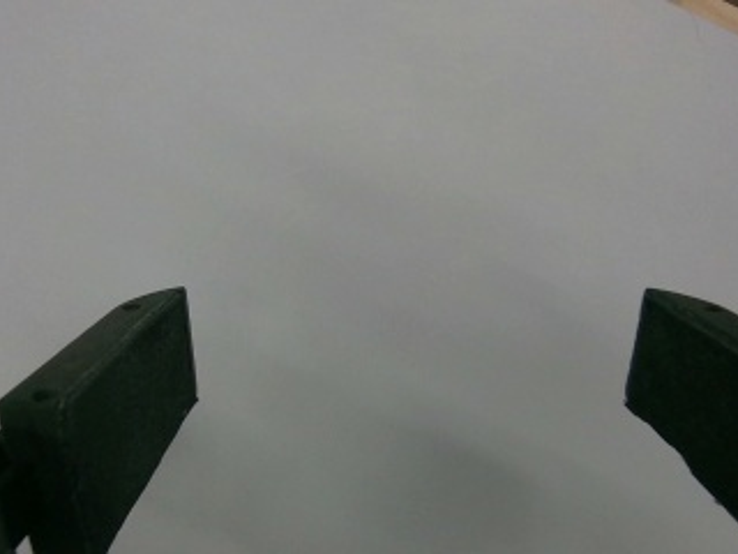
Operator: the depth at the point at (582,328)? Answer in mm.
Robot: 155 millimetres
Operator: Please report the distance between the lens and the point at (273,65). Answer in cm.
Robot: 18.3 centimetres
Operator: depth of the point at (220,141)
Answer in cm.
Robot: 15.9 centimetres
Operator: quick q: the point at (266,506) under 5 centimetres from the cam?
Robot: no
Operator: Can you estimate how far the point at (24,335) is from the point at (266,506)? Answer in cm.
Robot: 6.9 centimetres
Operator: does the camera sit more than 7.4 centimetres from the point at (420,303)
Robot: yes
